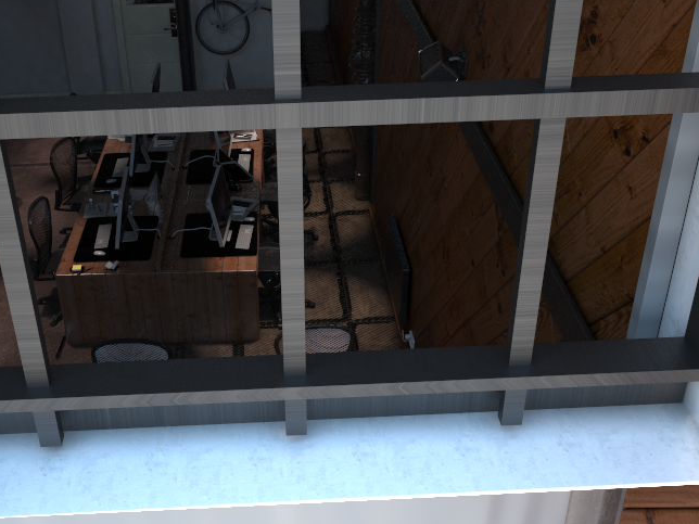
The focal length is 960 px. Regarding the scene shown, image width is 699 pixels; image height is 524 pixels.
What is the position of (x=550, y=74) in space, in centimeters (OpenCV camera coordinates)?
(46, -43, 226)

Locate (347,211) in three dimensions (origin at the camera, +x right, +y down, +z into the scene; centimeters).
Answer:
(-2, -57, 1088)

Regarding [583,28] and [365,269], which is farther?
[365,269]

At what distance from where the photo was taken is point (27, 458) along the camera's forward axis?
2.67 m

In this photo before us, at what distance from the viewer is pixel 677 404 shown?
2.93 meters

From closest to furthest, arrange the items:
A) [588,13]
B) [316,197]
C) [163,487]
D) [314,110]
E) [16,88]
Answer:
1. [314,110]
2. [163,487]
3. [588,13]
4. [316,197]
5. [16,88]

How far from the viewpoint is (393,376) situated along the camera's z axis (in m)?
2.63

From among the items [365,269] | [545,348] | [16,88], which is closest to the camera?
[545,348]

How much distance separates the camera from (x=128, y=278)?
27.1ft

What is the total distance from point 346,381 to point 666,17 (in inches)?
58.9

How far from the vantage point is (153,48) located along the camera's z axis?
13545 mm

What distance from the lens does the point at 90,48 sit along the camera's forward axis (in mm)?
13301

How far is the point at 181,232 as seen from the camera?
29.1 ft

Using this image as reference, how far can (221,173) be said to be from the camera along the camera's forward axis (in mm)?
8800

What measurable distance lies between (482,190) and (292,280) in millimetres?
3232

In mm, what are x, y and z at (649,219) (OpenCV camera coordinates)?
(969, -134, 3198)

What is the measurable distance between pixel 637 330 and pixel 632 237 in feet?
1.29

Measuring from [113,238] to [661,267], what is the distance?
656 centimetres

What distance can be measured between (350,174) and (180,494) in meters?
9.30

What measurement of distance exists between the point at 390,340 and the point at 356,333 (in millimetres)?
316

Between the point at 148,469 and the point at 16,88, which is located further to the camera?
the point at 16,88

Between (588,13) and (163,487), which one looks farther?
(588,13)

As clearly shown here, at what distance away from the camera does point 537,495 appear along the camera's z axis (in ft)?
11.2
